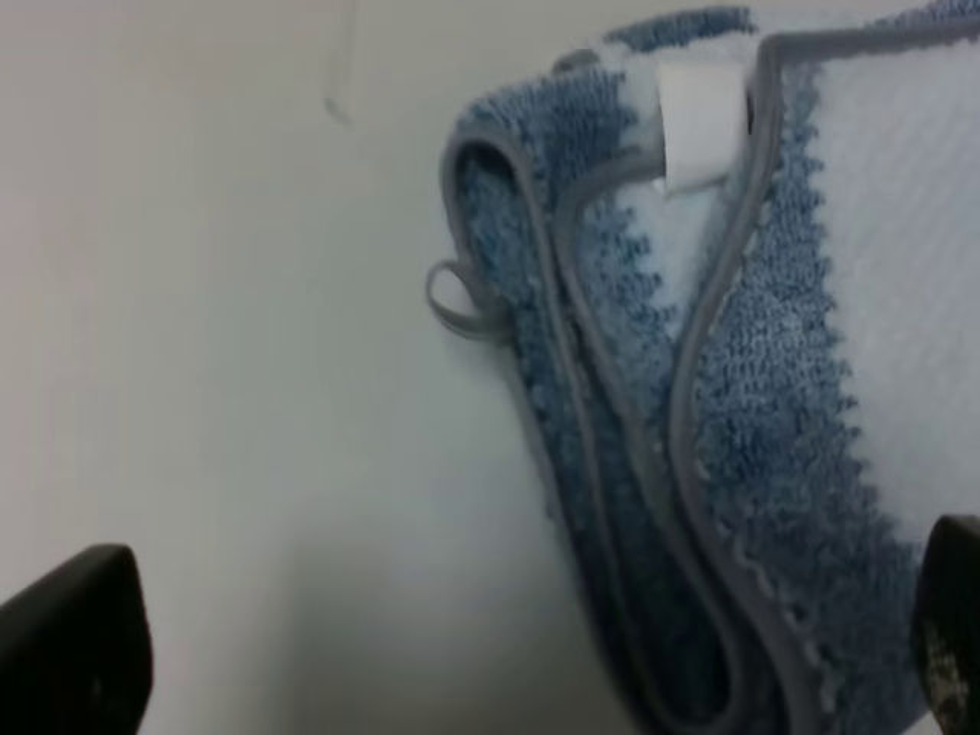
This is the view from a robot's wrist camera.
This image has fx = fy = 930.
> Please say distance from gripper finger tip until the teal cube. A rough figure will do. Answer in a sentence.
I can't tell, because I don't see any teal cube.
> Where in the image do you see the white tag, and how far from the camera (in centimeters)?
x=699, y=124, 23 cm
